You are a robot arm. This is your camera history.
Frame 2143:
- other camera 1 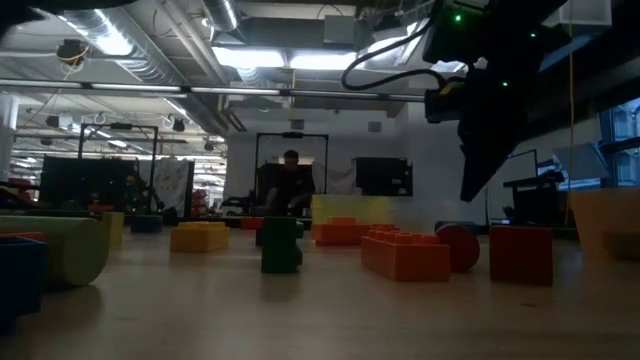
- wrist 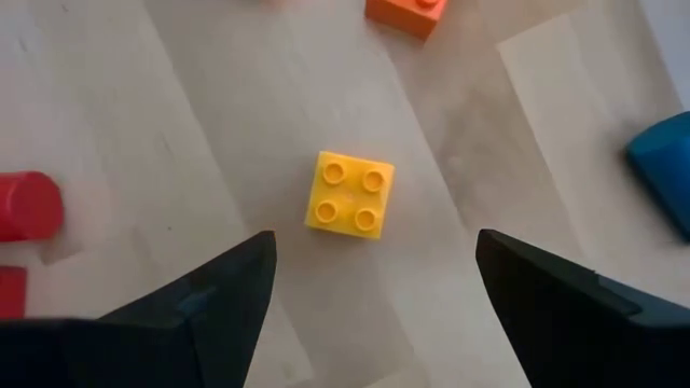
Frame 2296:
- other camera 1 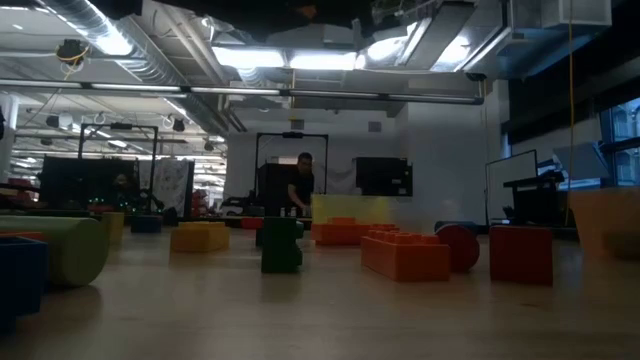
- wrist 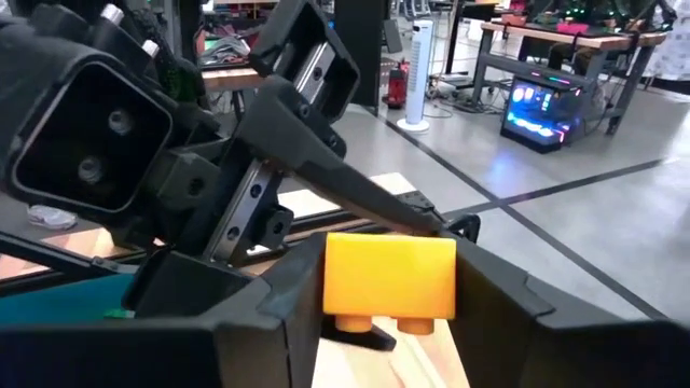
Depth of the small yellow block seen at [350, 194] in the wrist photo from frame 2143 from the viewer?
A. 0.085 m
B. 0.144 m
B
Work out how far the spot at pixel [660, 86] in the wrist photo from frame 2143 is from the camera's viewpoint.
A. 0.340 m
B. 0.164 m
B
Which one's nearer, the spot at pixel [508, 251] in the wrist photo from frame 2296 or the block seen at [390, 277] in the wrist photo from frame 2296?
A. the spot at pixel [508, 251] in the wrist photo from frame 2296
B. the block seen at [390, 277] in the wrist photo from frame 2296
B
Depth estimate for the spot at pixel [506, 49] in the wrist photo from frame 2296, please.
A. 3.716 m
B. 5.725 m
A
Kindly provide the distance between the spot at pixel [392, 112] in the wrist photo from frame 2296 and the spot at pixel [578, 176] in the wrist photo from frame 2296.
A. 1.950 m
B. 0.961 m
A
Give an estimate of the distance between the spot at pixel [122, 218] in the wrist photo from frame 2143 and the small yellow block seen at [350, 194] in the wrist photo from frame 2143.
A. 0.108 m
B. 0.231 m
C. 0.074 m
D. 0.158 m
A
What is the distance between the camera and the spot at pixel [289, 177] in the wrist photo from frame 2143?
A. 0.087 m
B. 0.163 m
B
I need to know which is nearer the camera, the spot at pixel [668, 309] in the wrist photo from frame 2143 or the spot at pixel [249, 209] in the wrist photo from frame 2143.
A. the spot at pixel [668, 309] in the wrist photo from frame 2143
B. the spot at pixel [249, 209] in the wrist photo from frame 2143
A
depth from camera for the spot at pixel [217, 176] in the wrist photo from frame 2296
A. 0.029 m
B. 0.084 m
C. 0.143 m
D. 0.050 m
C
